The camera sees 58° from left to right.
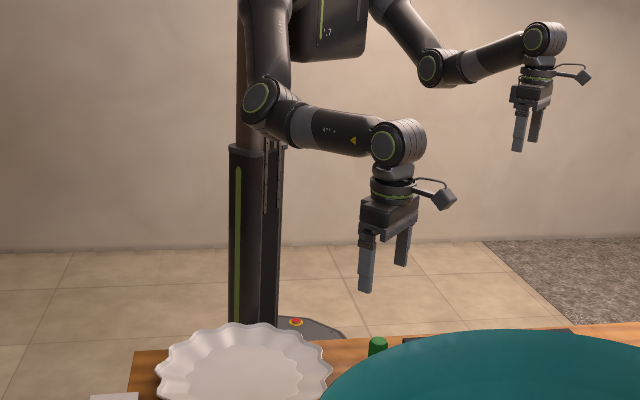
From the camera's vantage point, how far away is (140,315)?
246.3 cm

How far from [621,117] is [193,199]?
2493mm

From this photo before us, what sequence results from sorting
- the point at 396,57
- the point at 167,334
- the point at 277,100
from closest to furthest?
the point at 277,100 < the point at 167,334 < the point at 396,57

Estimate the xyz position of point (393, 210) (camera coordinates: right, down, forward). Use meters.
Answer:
(0.106, 0.015, 0.831)

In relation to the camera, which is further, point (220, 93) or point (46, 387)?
point (220, 93)

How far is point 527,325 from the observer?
8.434ft

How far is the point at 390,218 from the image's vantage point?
0.826m

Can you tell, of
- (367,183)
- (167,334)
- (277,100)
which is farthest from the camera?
(367,183)

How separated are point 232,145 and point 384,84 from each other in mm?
1590

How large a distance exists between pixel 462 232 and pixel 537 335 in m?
2.654

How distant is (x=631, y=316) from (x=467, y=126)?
1251 millimetres

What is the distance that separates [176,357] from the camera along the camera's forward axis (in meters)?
0.942

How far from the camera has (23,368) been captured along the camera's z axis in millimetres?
2081

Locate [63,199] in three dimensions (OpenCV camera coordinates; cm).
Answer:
(-129.5, -0.3, 290.4)

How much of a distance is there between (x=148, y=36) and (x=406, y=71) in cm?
130.3

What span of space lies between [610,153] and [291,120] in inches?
120.29

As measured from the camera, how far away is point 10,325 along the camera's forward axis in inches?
91.92

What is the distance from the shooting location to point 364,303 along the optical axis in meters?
2.673

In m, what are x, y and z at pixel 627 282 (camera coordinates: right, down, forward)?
(1.621, 0.435, 3.034)

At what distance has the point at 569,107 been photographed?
3.271m

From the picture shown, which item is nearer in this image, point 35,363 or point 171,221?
point 35,363

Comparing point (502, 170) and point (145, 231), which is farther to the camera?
point (502, 170)

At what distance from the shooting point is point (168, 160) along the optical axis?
293.9cm
